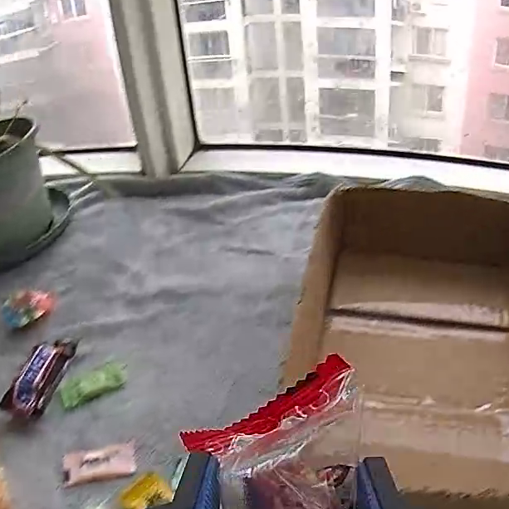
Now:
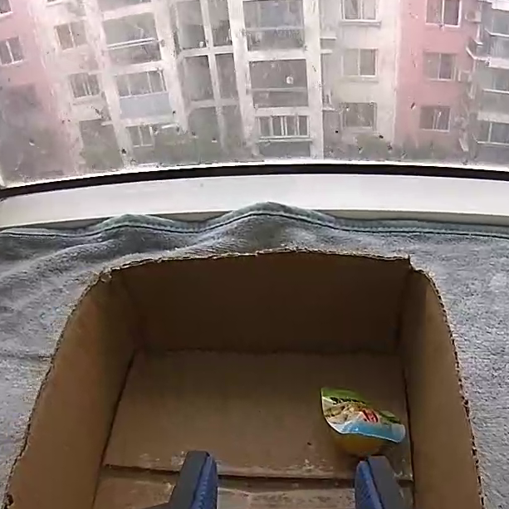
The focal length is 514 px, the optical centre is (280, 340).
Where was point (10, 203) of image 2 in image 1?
[209, 154]
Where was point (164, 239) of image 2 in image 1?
hidden
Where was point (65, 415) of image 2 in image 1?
[321, 263]
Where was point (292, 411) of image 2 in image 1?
[448, 289]
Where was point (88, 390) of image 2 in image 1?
[326, 258]
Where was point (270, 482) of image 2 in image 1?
[440, 324]
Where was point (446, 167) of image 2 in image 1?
out of view
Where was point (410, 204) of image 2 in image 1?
out of view
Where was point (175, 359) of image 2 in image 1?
[368, 258]
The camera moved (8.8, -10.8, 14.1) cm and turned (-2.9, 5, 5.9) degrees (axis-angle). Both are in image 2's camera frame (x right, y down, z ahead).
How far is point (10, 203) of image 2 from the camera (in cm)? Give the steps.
Same point in image 1: (209, 154)
Lens distortion: too large to triangulate
Depth ≈ 39.5 cm
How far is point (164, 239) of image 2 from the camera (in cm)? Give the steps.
Same point in image 1: hidden, so can't triangulate
Depth ≈ 36.1 cm
